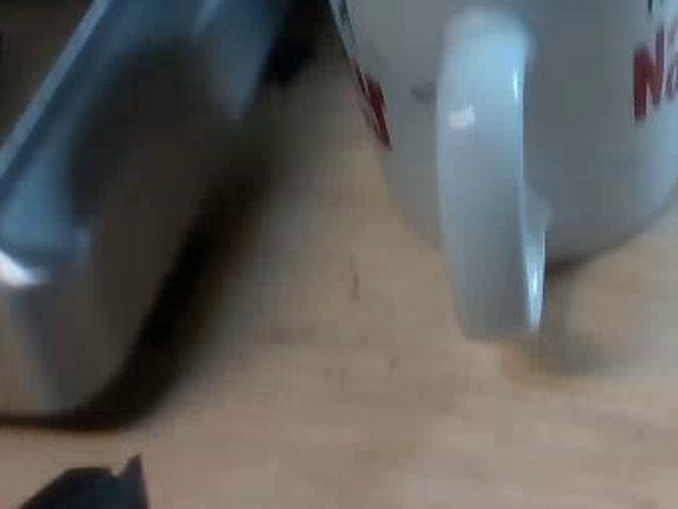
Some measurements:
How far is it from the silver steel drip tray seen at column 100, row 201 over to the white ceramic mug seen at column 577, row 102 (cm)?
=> Approx. 10.5 cm
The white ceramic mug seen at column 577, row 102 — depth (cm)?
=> Approx. 25.4 cm
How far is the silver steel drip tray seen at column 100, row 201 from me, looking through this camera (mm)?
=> Approx. 271 mm
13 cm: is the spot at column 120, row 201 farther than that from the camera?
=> Yes
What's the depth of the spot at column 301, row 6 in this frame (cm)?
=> Approx. 38.3 cm
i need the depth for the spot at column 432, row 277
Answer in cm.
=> Approx. 30.3 cm
